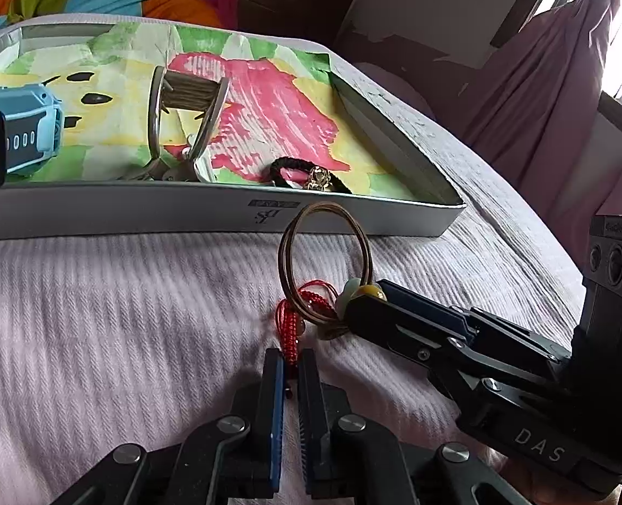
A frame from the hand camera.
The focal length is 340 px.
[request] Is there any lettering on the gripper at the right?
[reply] Yes, it has the letters "DAS" on it.
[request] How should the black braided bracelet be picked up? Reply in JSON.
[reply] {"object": "black braided bracelet", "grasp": "pinch the braided cord gently", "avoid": "squeezing the gold charm or hitting the box wall"}
[request] What's the camera depth reading for the pink ribbed bedspread @ x=48, y=331, in cm?
[reply] Close to 8 centimeters.
[request] Could you estimate how far the spot at x=271, y=391 is from the camera, in cm?
[reply] Roughly 9 centimeters.
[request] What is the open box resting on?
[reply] It is resting on a pale pinkish, ribbed fabric cover.
